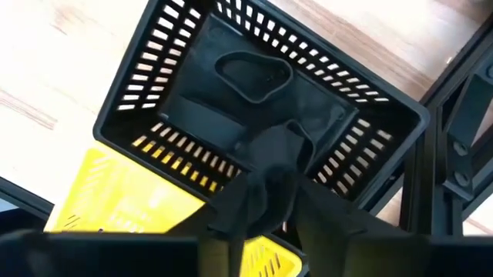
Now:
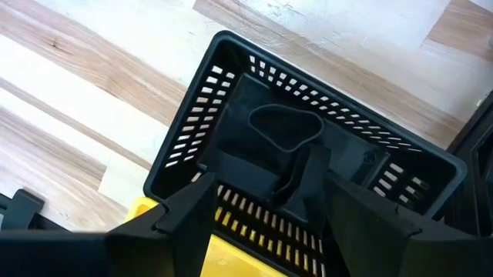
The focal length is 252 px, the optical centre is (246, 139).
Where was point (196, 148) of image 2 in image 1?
[157, 96]
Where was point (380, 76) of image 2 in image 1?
[355, 26]
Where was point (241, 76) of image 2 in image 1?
[207, 17]
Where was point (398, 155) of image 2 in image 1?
[367, 109]
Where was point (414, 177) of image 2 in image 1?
[379, 130]
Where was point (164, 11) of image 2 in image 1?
out of view
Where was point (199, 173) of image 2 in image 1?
[161, 123]
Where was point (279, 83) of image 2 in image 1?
[248, 26]
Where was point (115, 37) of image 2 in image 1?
out of view
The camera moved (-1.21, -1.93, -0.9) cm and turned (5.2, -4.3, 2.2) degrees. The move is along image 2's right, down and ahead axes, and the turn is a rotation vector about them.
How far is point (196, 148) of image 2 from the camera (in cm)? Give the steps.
Match in image 1: (157, 96)
Lens distortion: small
Corrected for the turn = (157, 96) rotated by (-5.2, 4.3, -2.2) degrees = (177, 123)
Disparity in y = 123 − 148 = -25 px
Pixels from centre = 123 − 139 = -16 px
Depth = (focal length × move down − pixels from centre × move ahead) / disparity = (252 × (-1.93) − (-16) × (-0.9)) / (-25) = (-486.36 − 14.4) / (-25) = -500.76 / (-25) = 20.0 cm
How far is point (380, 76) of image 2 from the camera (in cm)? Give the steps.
Match in image 1: (355, 26)
Lens distortion: small
Corrected for the turn = (355, 26) rotated by (-5.2, 4.3, -2.2) degrees = (370, 45)
Disparity in y = 45 − 76 = -31 px
Pixels from centre = 45 − 139 = -94 px
Depth = (focal length × move down − pixels from centre × move ahead) / disparity = (252 × (-1.93) − (-94) × (-0.9)) / (-31) = (-486.36 − 84.6) / (-31) = -570.96 / (-31) = 18.4 cm
